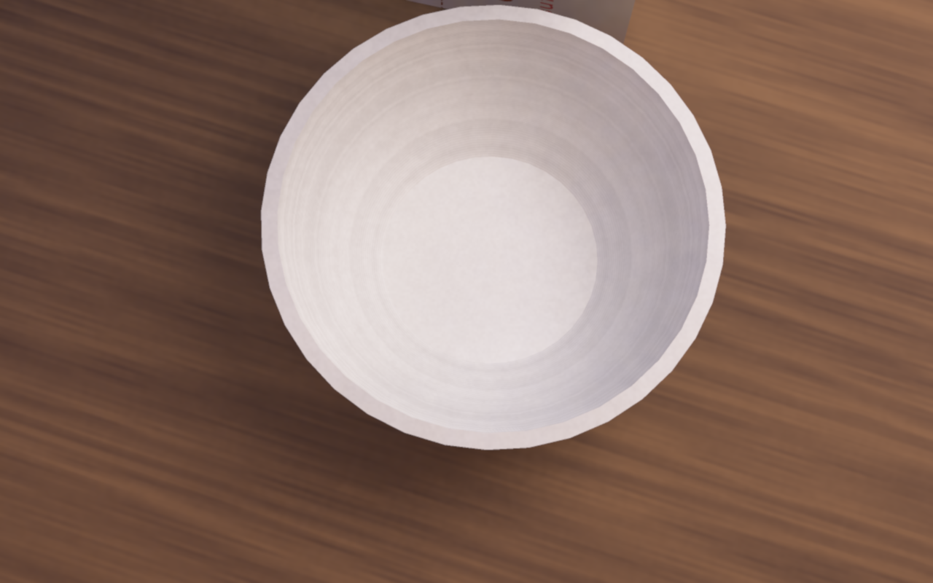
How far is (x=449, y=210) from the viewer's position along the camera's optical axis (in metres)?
0.288

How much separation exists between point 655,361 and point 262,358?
3.22 inches

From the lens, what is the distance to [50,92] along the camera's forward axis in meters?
0.298

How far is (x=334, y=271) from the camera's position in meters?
0.275

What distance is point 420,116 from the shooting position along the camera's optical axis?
11.18 inches

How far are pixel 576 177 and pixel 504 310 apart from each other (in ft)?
0.103

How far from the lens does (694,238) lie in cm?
26.4

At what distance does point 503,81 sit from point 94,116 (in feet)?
0.288

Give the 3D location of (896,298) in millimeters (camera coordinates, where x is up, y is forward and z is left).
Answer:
(-1, 288, -89)

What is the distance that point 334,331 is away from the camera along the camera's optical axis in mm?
266

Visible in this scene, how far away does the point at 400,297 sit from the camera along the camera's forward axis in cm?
28.3

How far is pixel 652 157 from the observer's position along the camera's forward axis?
0.275 m

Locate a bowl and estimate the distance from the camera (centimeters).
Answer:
(493, 227), 28.7 centimeters

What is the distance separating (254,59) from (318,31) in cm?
1.5

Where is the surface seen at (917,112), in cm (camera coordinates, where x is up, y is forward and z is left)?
(3.8, 29.8, -9.6)

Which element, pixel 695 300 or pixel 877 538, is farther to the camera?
pixel 877 538
